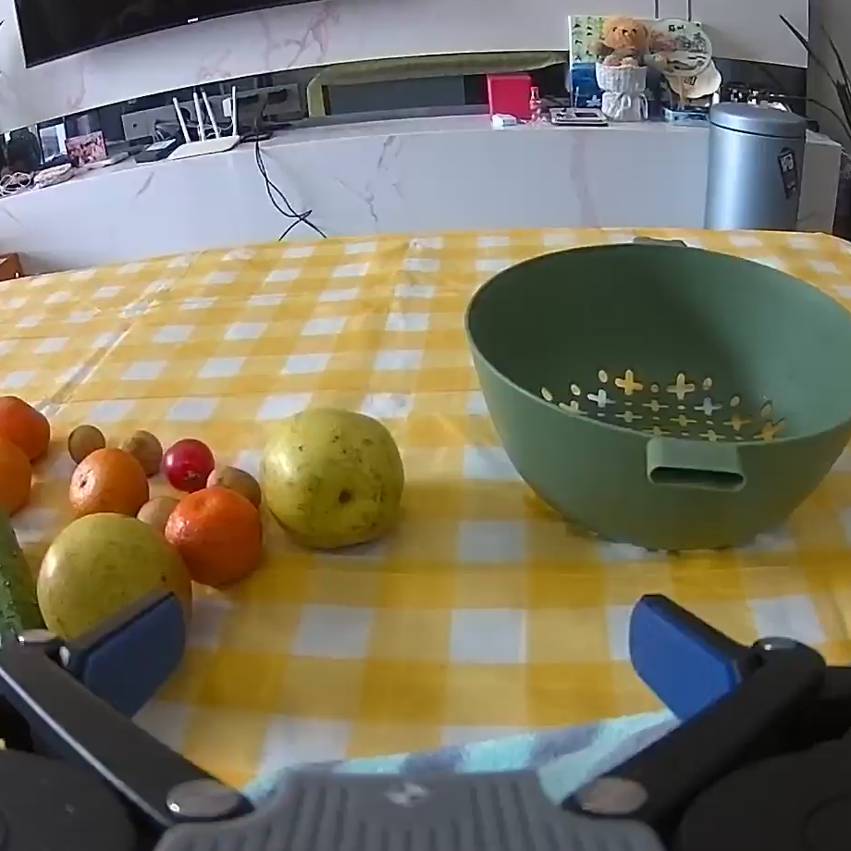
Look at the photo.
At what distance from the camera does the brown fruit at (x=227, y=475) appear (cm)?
32.8
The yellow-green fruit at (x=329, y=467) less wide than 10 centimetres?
yes
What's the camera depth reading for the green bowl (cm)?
38.8
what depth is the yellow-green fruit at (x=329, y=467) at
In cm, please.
28.1
